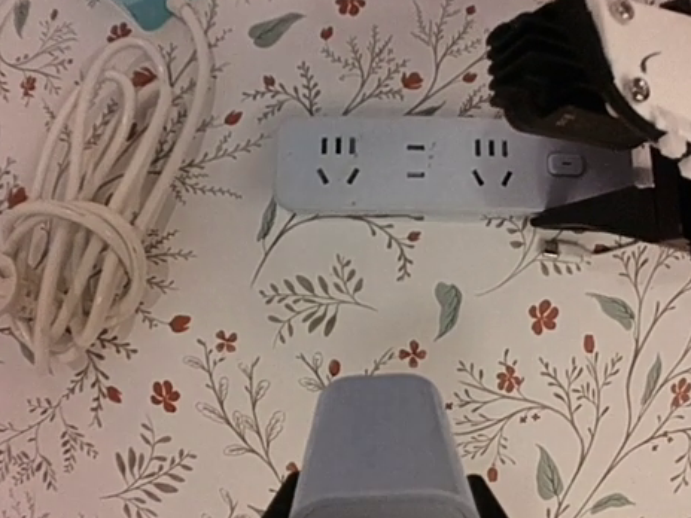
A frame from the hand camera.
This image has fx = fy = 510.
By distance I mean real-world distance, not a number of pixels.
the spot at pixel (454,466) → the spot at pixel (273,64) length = 24.2 cm
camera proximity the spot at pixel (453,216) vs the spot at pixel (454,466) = The spot at pixel (454,466)
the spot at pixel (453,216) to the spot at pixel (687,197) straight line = 11.7 cm
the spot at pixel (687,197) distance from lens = 15.4 cm
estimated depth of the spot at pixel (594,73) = 10.8 cm
